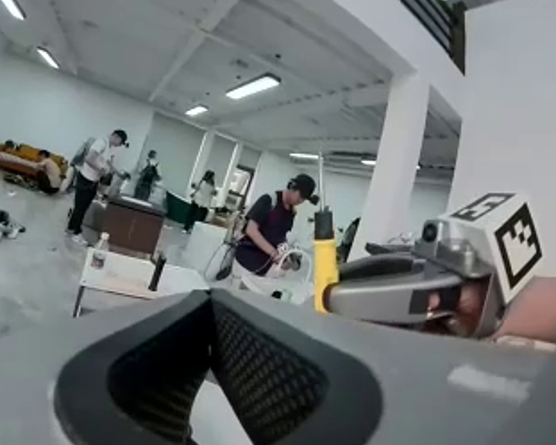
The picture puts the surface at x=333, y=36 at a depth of 2.1 meters.
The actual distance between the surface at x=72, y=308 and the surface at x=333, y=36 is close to 3.3 meters.
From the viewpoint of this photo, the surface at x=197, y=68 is 3.5 meters away.
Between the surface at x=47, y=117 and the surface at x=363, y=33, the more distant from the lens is the surface at x=47, y=117.
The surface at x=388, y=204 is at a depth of 2.0 meters.
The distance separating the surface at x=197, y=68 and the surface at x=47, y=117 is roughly 2.9 meters.
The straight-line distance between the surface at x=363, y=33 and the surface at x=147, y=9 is 2.2 meters.
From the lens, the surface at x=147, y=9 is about 2.0 meters away.
